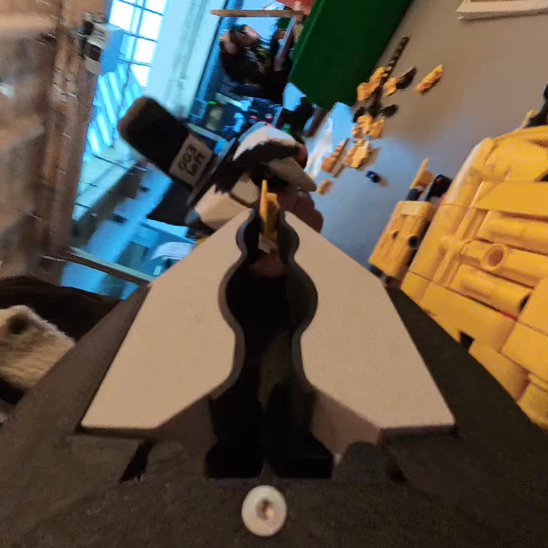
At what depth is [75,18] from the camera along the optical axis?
4.20 metres

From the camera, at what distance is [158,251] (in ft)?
15.11

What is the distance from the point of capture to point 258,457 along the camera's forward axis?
0.33 metres

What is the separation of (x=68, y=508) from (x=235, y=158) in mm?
255

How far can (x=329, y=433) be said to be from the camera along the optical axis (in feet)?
0.24

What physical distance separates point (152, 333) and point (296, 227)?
0.06m

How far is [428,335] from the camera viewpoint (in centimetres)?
8.2

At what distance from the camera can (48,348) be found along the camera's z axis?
1.128ft

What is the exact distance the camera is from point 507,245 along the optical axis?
0.309 feet

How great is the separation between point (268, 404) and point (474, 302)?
0.28m

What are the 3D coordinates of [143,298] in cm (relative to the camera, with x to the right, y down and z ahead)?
(-3.2, 0.6, 9.2)

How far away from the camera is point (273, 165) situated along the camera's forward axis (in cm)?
26.3

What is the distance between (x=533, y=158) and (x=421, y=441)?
7.5cm

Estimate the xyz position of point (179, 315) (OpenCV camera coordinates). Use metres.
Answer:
(-0.022, 0.009, 0.087)

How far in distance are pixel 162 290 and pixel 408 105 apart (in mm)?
340

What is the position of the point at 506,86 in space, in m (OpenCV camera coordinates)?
(0.142, -0.116, 0.224)

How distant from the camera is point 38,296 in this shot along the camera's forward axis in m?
0.42
